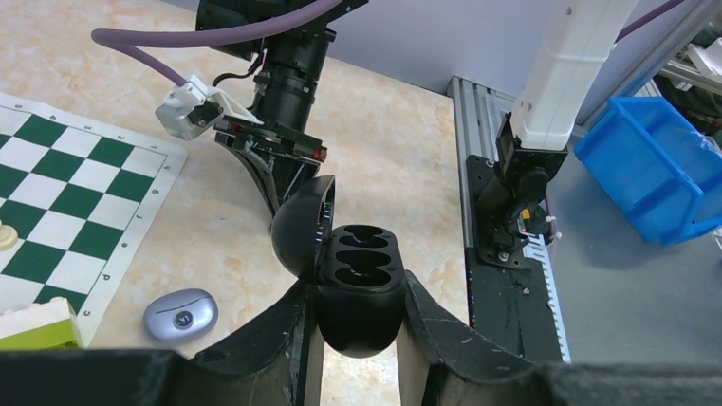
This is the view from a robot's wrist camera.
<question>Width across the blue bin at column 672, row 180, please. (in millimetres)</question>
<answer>248mm</answer>
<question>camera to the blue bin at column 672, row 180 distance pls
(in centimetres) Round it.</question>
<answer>60cm</answer>
